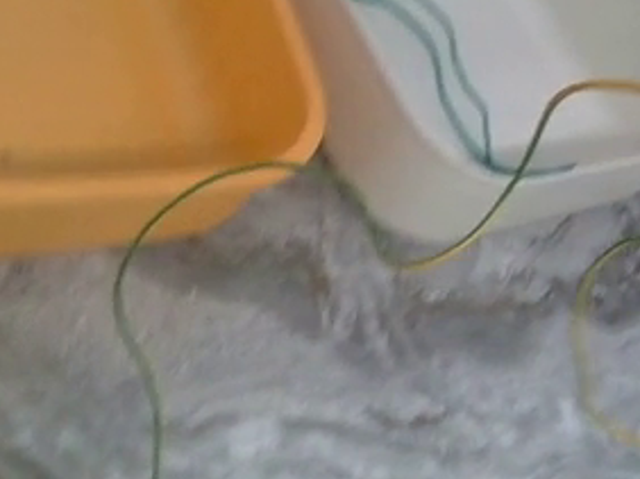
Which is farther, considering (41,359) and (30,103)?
(30,103)

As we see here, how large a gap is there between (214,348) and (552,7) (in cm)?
37.1

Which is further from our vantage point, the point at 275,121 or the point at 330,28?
the point at 330,28

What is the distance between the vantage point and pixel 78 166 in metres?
0.388

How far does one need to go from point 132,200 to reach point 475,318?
0.199m

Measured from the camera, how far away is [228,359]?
14.79 inches

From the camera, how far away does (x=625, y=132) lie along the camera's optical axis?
1.856ft

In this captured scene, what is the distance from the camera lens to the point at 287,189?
0.437 metres

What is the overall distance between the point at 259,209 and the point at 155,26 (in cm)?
10.4

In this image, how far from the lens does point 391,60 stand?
1.689 ft

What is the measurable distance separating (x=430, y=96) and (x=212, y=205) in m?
0.207

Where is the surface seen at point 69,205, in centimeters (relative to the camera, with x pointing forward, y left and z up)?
(30.5, 7.9, 1.1)

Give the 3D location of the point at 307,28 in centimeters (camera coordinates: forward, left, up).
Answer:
(43.3, 0.5, 10.1)

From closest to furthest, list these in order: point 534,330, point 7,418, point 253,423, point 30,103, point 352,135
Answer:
1. point 7,418
2. point 253,423
3. point 30,103
4. point 352,135
5. point 534,330

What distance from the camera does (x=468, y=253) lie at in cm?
46.9

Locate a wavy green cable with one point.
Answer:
(416, 26)

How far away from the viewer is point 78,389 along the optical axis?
344 mm

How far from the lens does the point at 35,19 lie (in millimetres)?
416
